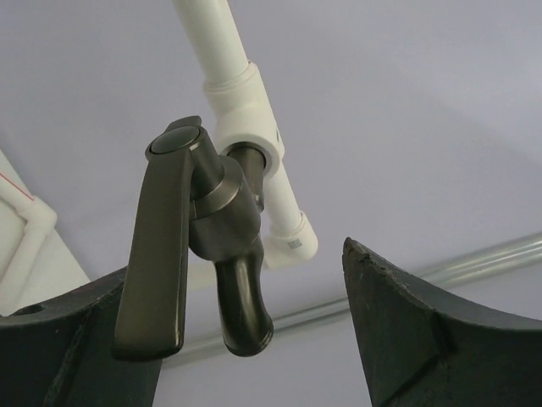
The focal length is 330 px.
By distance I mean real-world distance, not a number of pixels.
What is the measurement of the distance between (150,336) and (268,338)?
73mm

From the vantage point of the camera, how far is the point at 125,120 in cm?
48.2

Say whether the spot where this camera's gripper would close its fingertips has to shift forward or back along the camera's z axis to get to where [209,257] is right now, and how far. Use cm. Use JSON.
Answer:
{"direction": "back", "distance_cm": 3.4}

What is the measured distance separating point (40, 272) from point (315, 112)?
45.9cm

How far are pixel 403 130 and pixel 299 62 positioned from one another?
185 mm

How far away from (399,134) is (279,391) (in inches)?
17.27

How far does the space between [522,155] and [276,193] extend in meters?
0.489

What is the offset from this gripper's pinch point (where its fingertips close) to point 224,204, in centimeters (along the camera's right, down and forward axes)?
(-1.0, -2.1, -4.8)

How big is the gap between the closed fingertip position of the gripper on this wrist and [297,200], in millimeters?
391

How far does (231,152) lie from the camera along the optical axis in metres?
0.173

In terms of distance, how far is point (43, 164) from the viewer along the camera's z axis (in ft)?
1.636

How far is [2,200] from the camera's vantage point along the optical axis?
44.3 cm

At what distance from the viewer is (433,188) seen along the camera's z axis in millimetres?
534

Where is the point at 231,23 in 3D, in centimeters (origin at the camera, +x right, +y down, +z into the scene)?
(-1.9, -9.0, 16.2)

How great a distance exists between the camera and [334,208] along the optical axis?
54.3cm

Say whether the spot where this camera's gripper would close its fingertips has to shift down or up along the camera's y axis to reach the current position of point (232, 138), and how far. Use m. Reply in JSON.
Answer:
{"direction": "up", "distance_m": 0.055}

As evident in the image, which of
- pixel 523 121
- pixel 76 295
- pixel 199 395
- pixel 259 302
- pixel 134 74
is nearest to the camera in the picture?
pixel 76 295

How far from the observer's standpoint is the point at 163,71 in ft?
1.501

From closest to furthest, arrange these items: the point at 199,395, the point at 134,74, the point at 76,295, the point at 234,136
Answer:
the point at 76,295, the point at 234,136, the point at 134,74, the point at 199,395

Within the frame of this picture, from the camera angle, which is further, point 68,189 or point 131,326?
point 68,189

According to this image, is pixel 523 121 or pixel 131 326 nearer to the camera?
pixel 131 326

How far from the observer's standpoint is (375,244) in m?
0.572

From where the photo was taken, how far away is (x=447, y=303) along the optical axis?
8.1cm

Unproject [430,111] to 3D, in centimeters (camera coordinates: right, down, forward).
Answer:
(23.6, -14.0, 48.6)

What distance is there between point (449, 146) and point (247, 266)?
0.493m

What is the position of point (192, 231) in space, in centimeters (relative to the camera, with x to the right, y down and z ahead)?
(-2.5, 0.8, 10.5)

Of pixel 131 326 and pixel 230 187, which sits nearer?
pixel 131 326
